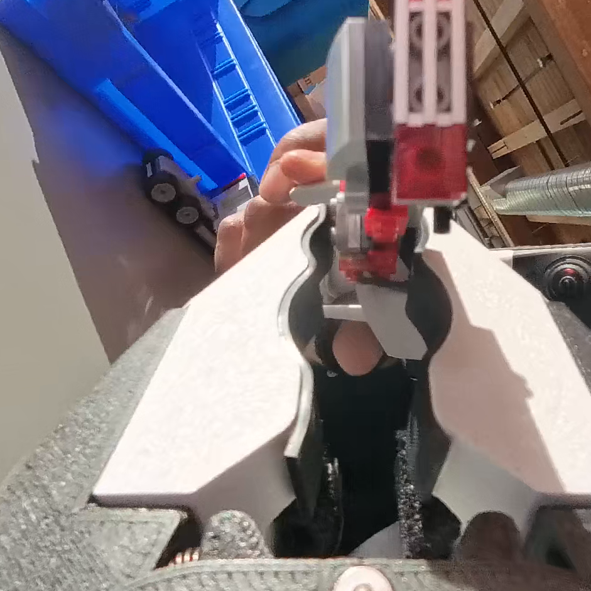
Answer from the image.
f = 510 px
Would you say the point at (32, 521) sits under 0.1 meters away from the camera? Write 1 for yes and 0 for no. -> 1
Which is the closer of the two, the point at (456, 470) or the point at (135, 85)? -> The point at (456, 470)
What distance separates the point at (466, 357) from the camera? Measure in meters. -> 0.081 meters
